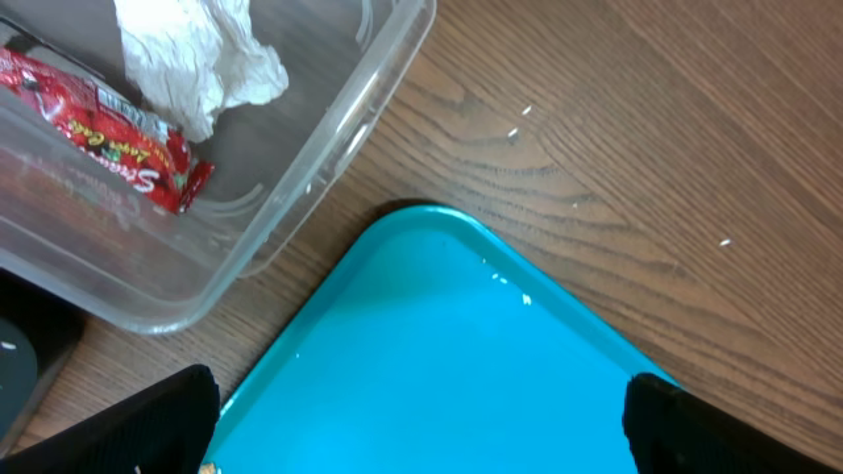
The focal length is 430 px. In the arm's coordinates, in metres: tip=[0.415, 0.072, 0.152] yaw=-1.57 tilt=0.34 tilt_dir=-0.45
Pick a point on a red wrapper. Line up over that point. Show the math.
Red wrapper: at (121, 133)
Where the gripper would land: (380, 257)
Gap right in the picture ≈ -0.118 m
Gap up in the picture ≈ 0.065 m
Picture right, in the arm's axes = (cos(yaw), sin(yaw)) = (cos(-1.57), sin(-1.57)) = (0.001, -1.000)
Picture up, in the arm's axes = (-sin(yaw), cos(yaw)) = (1.000, 0.001)
Move = gap right × picture right + gap up × picture up = -0.118 × (0.001, -1.000) + 0.065 × (1.000, 0.001) = (0.065, 0.118) m
New position = tip + move = (0.415, 0.072) + (0.065, 0.118) = (0.480, 0.190) m
Length of the move = √(0.065² + 0.118²) = 0.135 m
Lined up before the move (within 0.02 m)? 0.135 ≥ 0.02, so no
